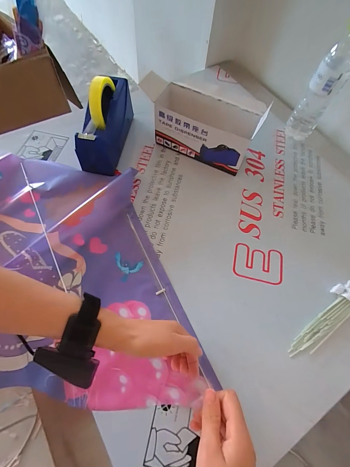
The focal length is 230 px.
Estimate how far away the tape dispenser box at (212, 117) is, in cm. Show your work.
Edge pixels: (139, 84), (257, 133)
Actual span ~ 27.7 cm
Span in the image = sqrt((257 - 139)**2 + (133 - 84)**2) = 128 px
Distance from the camera = focal length * actual span / span in the image = 230 * 27.7 / 128 = 49.8 cm
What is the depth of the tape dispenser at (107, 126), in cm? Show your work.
Edge pixels: (118, 77), (90, 172)
Actual span ~ 21.4 cm
Span in the image = sqrt((118 - 90)**2 + (172 - 77)**2) = 99 px
Distance from the camera = focal length * actual span / span in the image = 230 * 21.4 / 99 = 49.7 cm
